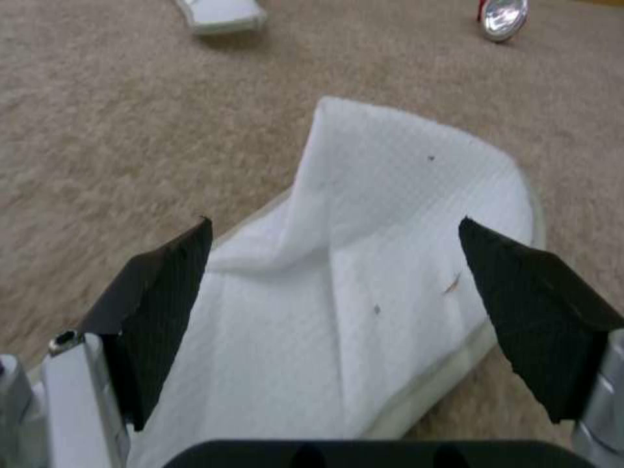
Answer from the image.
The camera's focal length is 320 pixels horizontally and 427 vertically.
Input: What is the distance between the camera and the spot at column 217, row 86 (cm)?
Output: That's 26.6cm.
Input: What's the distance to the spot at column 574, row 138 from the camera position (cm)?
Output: That's 26.3cm.
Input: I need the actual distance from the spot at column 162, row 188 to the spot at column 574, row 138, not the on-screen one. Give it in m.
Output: I get 0.326m.
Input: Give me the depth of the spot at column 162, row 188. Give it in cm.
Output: It's roughly 18.2cm from the lens.
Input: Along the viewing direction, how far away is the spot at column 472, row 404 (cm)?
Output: I'd estimate 12.9cm.
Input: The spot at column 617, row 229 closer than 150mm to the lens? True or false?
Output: False.
